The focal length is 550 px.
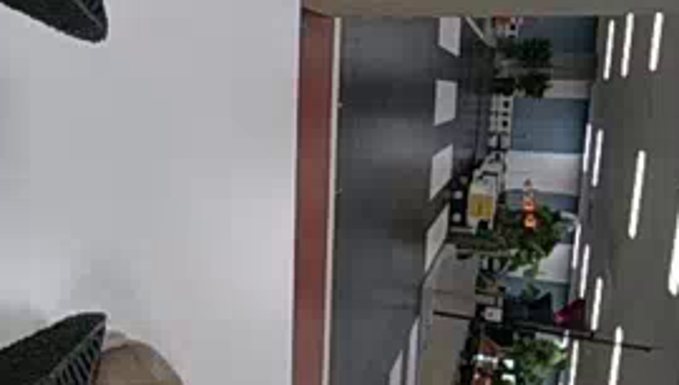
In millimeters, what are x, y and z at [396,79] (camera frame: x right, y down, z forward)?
(467, -943, 4518)

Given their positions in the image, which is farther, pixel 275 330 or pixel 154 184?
pixel 275 330

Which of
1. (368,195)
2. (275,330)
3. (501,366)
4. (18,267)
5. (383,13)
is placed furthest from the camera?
(501,366)

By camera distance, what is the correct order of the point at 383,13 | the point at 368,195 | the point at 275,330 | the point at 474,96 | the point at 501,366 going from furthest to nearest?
1. the point at 501,366
2. the point at 474,96
3. the point at 368,195
4. the point at 383,13
5. the point at 275,330

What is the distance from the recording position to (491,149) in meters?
13.387

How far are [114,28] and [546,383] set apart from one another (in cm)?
1327.7

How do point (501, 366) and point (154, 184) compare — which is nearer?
point (154, 184)

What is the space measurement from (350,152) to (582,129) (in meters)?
10.851

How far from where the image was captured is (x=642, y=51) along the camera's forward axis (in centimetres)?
854.4

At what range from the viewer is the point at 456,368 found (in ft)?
34.716

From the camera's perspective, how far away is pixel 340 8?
251.7 cm

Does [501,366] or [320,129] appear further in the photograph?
[501,366]

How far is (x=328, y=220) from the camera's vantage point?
10.413 feet

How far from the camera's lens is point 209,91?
399 mm

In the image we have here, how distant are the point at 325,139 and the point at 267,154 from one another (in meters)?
2.500

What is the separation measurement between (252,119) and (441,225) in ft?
25.349

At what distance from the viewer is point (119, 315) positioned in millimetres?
328

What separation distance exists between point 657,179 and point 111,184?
26.302 ft

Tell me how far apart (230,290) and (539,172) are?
538.80 inches

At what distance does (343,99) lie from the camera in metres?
3.222

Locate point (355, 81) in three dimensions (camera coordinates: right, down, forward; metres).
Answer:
(0.102, -0.705, 3.451)

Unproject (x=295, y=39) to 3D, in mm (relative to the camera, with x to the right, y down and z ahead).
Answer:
(-44, -152, 532)

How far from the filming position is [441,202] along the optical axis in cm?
780.3
